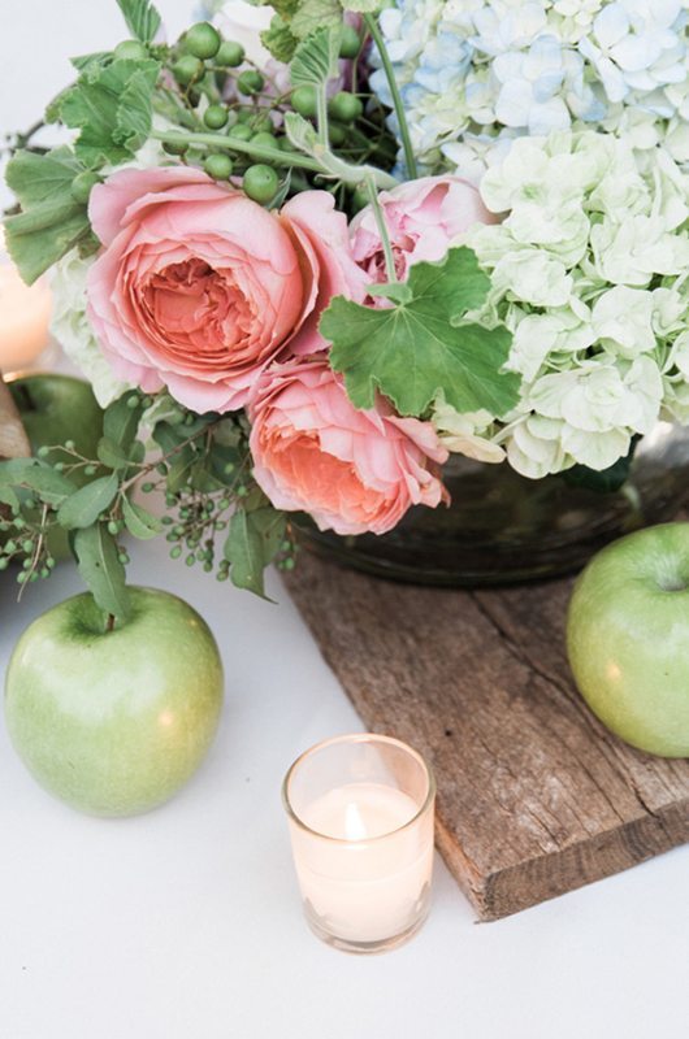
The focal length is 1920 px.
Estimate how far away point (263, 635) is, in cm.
79.0
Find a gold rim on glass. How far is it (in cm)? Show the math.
Location: (359, 740)
Edge pixels: (282, 795), (434, 776)
Apparent span = √((434 − 282)² + (795 − 776)²) = 153 px
Real span ≈ 5.3 cm
Distance = focal length × real span / apparent span = 1920 × 5.3 / 153 = 66.5 cm
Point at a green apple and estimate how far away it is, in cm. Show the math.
Location: (59, 411)
Edge pixels: (13, 381), (99, 439)
Apparent span = √((99 − 13)² + (439 − 381)²) = 104 px
Real span ≈ 4.4 cm
Distance = focal length × real span / apparent span = 1920 × 4.4 / 104 = 81.2 cm
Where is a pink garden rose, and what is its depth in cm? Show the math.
Location: (209, 281)
Edge pixels: (90, 283), (363, 281)
Apparent span = √((363 − 90)² + (283 − 281)²) = 273 px
Real span ≈ 8.8 cm
Distance = focal length × real span / apparent span = 1920 × 8.8 / 273 = 61.9 cm
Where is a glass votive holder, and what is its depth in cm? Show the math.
Location: (363, 840)
Edge pixels: (358, 734), (368, 950)
Apparent span = √((368 − 358)² + (950 − 734)²) = 216 px
Real span ≈ 7.3 cm
Distance = focal length × real span / apparent span = 1920 × 7.3 / 216 = 64.9 cm
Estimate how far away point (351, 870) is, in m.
0.631
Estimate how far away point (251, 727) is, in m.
0.741
